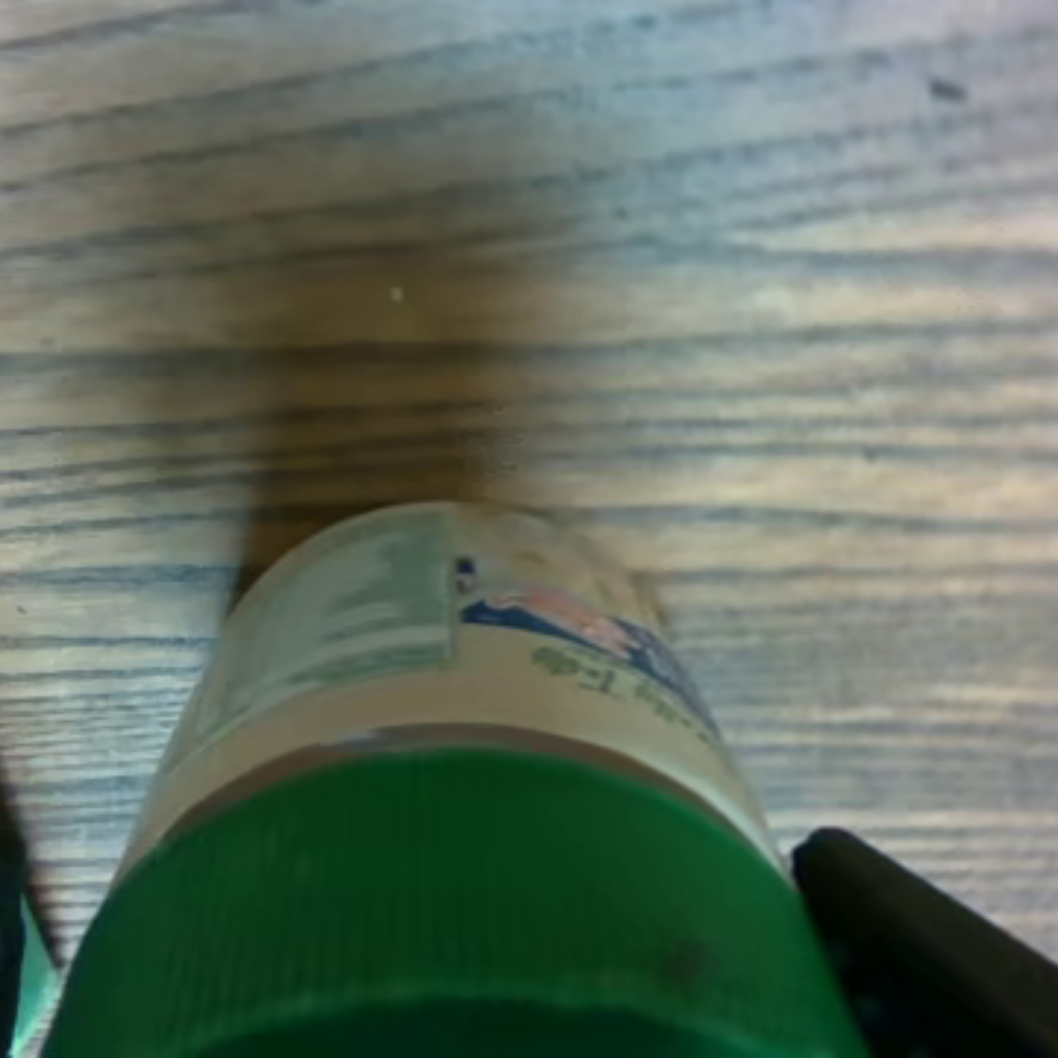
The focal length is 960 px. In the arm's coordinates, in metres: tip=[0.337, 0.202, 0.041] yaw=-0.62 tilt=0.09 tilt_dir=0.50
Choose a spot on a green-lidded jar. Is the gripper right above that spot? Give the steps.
Green-lidded jar: at (454, 868)
Spot straight below the gripper: (418, 654)
Error right in the image ≈ 0.001 m
Error up in the image ≈ 0.024 m, after correcting for the viewing angle (in raw pixels, the point is below the landing spot)
Image right, in the arm's axes = (cos(yaw), sin(yaw)) = (cos(-0.62), sin(-0.62)) = (0.814, -0.581)
Image up, in the arm's axes = (-sin(yaw), cos(yaw)) = (0.581, 0.814)
Move = error right × image right + error up × image up = 0.001 × (0.814, -0.581) + 0.024 × (0.581, 0.814) = (0.015, 0.019) m
Goal = tip + move = (0.337, 0.202) + (0.015, 0.019) = (0.352, 0.221) m
Length of the move = √(0.015² + 0.019²) = 0.024 m
Lined up (within 0.02 m)? 0.024 ≥ 0.02, so no
